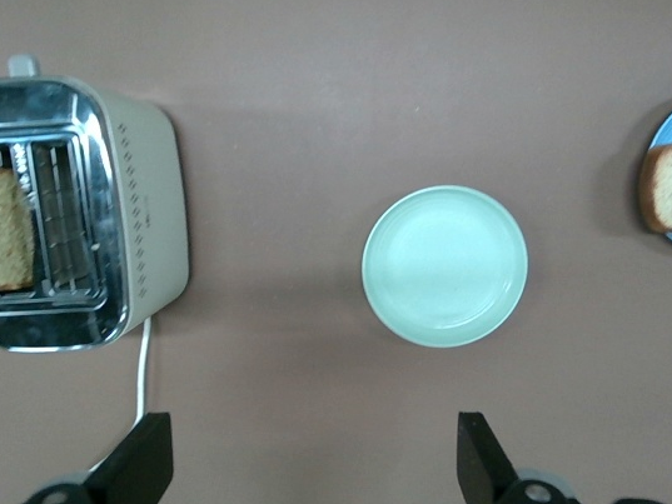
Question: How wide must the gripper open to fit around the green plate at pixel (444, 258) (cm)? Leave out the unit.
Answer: 20.1

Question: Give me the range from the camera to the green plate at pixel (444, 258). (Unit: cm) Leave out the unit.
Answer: 60.3

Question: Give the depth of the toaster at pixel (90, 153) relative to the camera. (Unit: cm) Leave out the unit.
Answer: 42.1

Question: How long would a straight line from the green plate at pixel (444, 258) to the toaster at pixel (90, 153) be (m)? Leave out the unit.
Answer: 0.403

